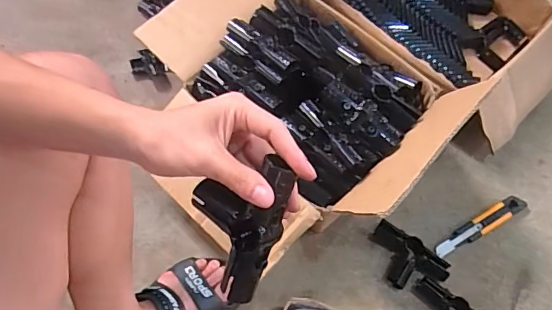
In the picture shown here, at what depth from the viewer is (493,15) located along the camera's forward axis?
0.902m

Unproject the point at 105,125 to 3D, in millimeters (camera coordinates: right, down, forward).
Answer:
(-136, -24, 369)

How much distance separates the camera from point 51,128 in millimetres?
384

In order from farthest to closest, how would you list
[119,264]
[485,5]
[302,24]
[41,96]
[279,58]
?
[485,5] > [302,24] > [279,58] > [119,264] > [41,96]

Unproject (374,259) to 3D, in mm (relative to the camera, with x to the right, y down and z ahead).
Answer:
(166, 175, 772)

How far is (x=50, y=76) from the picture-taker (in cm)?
39.6

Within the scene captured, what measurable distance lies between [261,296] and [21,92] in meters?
0.501

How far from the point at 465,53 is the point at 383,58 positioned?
0.672 feet

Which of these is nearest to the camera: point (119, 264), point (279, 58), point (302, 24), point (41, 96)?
point (41, 96)

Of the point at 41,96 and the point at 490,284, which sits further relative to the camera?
the point at 490,284

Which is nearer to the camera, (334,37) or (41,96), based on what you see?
(41,96)

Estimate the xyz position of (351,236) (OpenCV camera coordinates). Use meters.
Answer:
(0.131, 0.140, 0.795)

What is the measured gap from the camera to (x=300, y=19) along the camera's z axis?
2.583 feet

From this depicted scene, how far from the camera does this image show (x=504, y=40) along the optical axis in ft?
2.908

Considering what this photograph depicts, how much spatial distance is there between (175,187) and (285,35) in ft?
0.982

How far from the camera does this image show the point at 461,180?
83.2 cm

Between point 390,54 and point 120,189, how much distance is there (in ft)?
1.619

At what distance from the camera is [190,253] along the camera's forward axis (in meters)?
0.783

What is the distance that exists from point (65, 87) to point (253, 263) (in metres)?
0.215

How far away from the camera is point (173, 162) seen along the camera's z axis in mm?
355

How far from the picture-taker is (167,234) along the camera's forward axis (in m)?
0.794

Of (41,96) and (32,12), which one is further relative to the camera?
(32,12)

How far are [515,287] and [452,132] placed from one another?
342 mm
